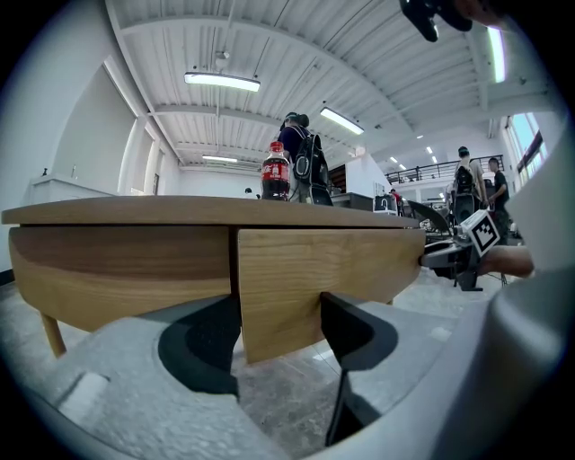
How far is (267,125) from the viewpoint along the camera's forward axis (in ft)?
8.850

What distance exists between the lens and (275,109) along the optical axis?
2.405 m

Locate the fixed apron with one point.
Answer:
(118, 265)

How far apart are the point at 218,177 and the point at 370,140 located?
5.528m

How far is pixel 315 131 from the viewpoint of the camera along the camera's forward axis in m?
3.189

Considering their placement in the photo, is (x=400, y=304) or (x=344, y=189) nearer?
(x=400, y=304)

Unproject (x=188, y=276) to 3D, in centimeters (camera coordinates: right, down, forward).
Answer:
(-7.5, 3.7, 9.0)

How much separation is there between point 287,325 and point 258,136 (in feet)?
14.585

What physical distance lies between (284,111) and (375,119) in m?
2.146

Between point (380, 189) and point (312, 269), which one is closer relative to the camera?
point (312, 269)

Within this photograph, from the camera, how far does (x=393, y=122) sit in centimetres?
215.9

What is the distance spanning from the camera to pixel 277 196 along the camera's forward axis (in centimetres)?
25.3

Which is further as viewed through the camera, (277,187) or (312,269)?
(277,187)

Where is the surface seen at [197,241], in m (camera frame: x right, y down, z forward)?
(-0.065, 0.009, 0.091)

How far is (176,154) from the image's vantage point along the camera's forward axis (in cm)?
377.3

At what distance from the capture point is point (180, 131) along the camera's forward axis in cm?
274.0

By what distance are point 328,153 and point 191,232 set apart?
17.240 feet

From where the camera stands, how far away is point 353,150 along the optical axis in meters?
3.831
